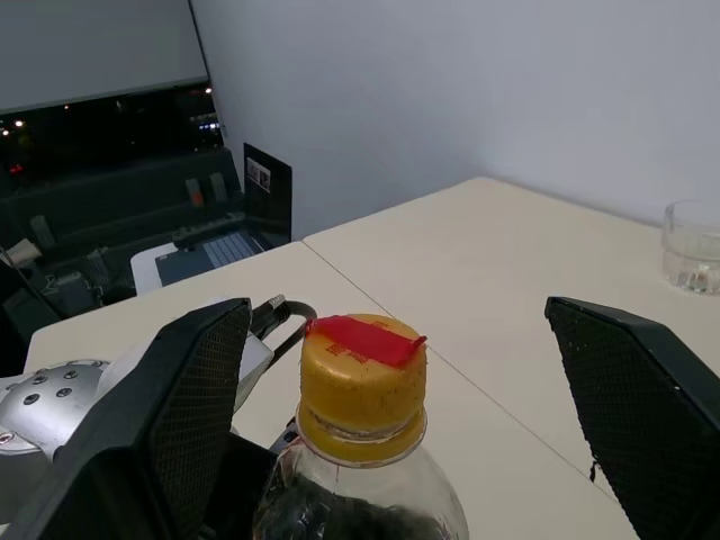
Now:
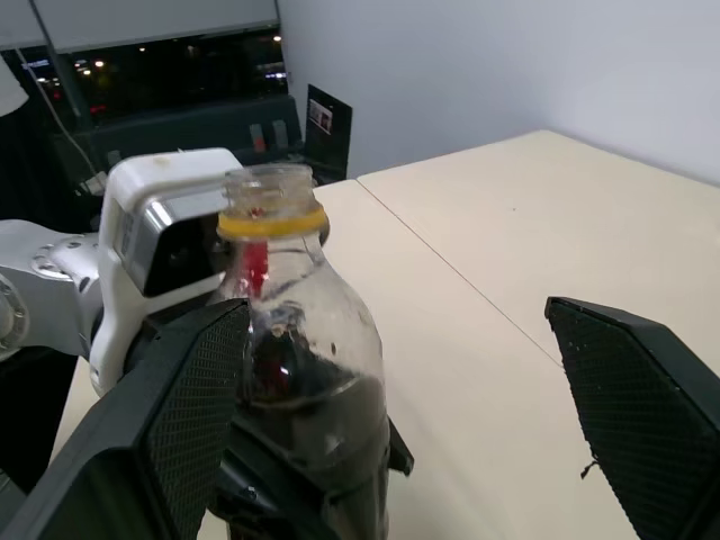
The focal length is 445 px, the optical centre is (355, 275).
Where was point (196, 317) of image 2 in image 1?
on the gripper
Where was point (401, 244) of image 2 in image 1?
[354, 311]
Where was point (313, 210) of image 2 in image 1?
moved
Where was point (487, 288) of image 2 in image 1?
[449, 354]
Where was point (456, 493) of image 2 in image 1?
out of view
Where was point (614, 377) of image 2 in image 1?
on the gripper
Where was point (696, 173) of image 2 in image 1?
[625, 214]
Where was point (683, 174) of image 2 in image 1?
[613, 216]
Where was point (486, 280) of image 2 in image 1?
[446, 345]
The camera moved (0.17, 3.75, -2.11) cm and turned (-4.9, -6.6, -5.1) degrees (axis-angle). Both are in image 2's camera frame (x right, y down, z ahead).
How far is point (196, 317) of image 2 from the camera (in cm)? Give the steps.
Match in image 1: it moves with the camera, so can't triangulate
Estimated depth: about 8.4 cm
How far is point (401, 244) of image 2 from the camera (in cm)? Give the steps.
Match in image 1: (354, 311)
Lens distortion: small
Without the rotation = (354, 311) rotated by (4.9, 6.6, 5.1) degrees = (404, 275)
Parallax in y = 275 - 244 = 31 px
Pixels from centre = 275 - 275 = 0 px
Depth = (focal length * move down - pixels from centre * move ahead) / parallax = (445 * 3.75 - 0 * (-2.11)) / 31 = (1668.75 - 0) / 31 = 1668.75 / 31 = 53.8 cm
